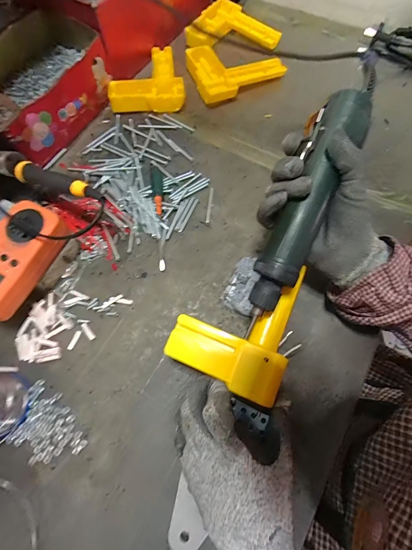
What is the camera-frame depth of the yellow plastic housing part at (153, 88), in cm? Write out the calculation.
Edge pixels: (107, 87), (184, 87)
Real size parallel to the image plane ≈ 12.7 cm
Apparent size = 184 - 107 = 77 px
Focal length ≈ 290 px
Distance from the camera = focal length × real size / apparent size = 290 × 12.7 / 77 = 47.8 cm
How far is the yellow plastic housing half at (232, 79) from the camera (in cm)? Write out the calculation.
Edge pixels: (187, 70), (287, 70)
Real size parallel to the image plane ≈ 16.6 cm
Apparent size = 287 - 187 = 100 px
Distance from the camera = focal length × real size / apparent size = 290 × 16.6 / 100 = 48.1 cm
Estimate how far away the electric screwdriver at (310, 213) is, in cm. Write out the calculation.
Edge pixels: (362, 88), (253, 309)
Real size parallel to the image plane ≈ 22.8 cm
Apparent size = √((362 - 253)² + (309 - 88)²) = 246 px
Distance from the camera = focal length × real size / apparent size = 290 × 22.8 / 246 = 26.9 cm
